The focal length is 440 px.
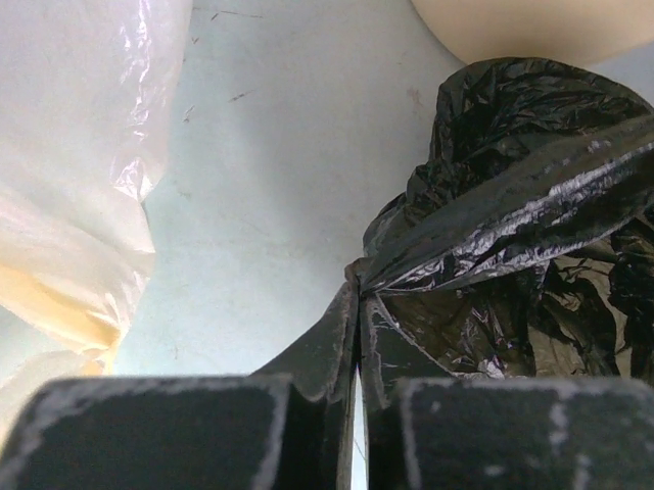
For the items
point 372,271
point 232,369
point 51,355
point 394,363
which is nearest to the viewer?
point 394,363

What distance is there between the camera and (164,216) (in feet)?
0.79

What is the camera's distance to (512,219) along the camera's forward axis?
5.47 inches

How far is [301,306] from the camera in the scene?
26.5 cm

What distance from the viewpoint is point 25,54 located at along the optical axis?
217 mm

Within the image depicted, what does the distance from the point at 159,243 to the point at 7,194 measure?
6.9 centimetres

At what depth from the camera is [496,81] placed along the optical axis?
10.16 inches

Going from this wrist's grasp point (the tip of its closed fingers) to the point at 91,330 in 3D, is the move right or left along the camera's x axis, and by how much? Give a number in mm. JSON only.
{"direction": "left", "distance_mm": 99}

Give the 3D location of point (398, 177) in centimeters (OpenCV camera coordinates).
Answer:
(4.9, -4.6, 29.7)

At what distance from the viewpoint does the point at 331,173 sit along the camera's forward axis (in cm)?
27.9

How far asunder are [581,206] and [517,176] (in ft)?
0.09

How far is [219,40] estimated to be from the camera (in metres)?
0.26

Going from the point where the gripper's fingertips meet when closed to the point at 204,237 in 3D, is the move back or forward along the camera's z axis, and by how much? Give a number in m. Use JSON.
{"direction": "forward", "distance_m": 0.099}

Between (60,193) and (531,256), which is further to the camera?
(60,193)

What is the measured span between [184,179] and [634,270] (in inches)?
9.94

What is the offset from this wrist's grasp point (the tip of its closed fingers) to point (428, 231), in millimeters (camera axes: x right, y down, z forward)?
(22, -23, -8)

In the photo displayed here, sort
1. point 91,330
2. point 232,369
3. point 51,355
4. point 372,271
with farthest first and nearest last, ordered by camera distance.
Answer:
point 232,369 > point 51,355 > point 91,330 > point 372,271

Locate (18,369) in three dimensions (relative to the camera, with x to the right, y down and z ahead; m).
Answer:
(-0.141, 0.057, 0.213)

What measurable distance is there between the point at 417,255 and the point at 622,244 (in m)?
0.16

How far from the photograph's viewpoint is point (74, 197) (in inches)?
8.89

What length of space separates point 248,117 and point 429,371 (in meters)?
0.22

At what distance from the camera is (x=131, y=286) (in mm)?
227

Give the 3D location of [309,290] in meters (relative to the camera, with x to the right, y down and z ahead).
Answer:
(-0.010, 0.027, 0.267)

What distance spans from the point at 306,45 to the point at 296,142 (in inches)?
2.51

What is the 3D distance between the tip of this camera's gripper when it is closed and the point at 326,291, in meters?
0.12

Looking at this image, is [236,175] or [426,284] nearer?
[426,284]
